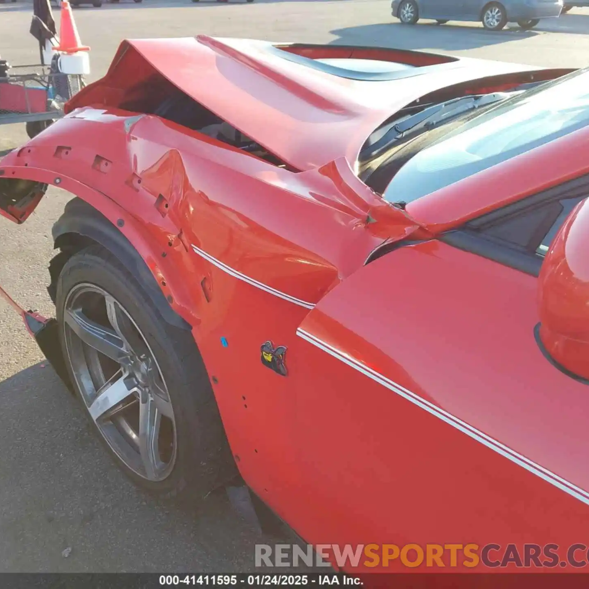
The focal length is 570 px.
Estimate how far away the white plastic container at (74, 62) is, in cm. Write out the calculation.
Edge pixels: (58, 62), (89, 62)
Actual span ≈ 31.7 cm
Apparent span = 89 - 58 = 31 px
Distance from the camera = focal length × actual span / apparent span = 570 × 31.7 / 31 = 582.9 cm
